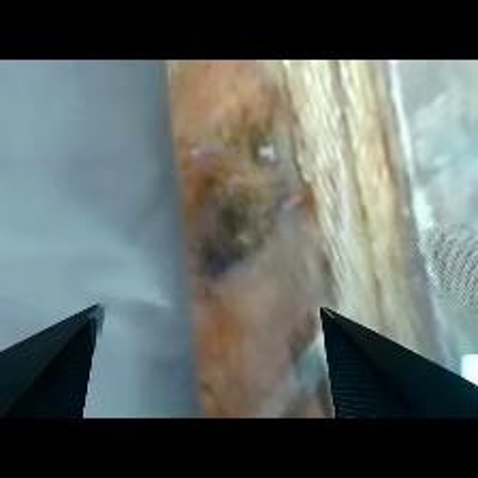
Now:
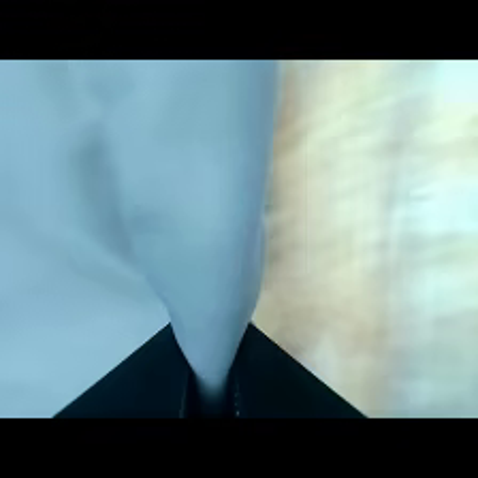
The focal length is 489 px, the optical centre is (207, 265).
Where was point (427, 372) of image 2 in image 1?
[424, 177]
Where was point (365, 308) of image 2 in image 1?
[349, 104]
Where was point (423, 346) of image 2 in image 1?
[420, 144]
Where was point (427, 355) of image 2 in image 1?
[425, 154]
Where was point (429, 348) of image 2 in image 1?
[428, 145]
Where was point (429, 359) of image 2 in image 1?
[428, 160]
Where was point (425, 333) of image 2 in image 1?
[424, 126]
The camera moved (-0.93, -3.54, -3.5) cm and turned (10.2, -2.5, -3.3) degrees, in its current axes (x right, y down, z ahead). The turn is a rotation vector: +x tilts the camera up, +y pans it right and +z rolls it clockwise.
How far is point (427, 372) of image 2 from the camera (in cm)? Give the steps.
In image 1: (424, 177)
Lens distortion: small
Corrected for the turn = (424, 177) rotated by (-10.2, 2.5, 3.3) degrees = (449, 277)
Parallax in y = 277 - 372 = -95 px
Pixels from centre = 277 - 265 = 12 px
Depth = (focal length * move down - pixels from centre * move ahead) / parallax = (489 * (-3.54) - 12 * (-3.5)) / (-95) = (-1731.06 - (-42)) / (-95) = -1689.06 / (-95) = 17.8 cm
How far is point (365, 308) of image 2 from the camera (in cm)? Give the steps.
In image 1: (349, 104)
Lens distortion: small
Corrected for the turn = (349, 104) rotated by (-10.2, 2.5, 3.3) degrees = (373, 203)
Parallax in y = 203 - 308 = -105 px
Pixels from centre = 203 - 265 = -62 px
Depth = (focal length * move down - pixels from centre * move ahead) / parallax = (489 * (-3.54) - (-62) * (-3.5)) / (-105) = (-1731.06 - 217) / (-105) = -1948.06 / (-105) = 18.6 cm
